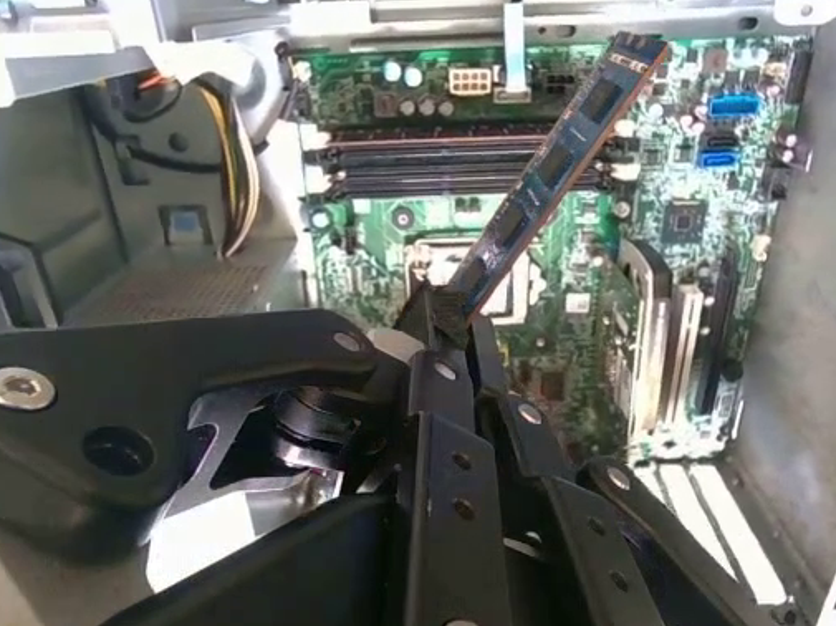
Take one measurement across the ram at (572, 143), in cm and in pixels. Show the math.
Physical span ≈ 6.9 cm
Opposite edges: (464, 305), (644, 37)
Span in the image = √((644 − 464)² + (305 − 37)²) = 323 px
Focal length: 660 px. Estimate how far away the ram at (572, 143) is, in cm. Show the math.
Distance from the camera = focal length × physical span ÷ span in the image = 660 × 6.9 ÷ 323 = 14.1 cm
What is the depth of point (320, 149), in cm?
31.3
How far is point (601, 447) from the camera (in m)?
0.381
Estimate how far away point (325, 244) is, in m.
0.353
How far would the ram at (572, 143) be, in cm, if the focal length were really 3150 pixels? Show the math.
Distance from the camera = focal length × physical span ÷ span in the image = 3150 × 6.9 ÷ 323 = 67.3 cm
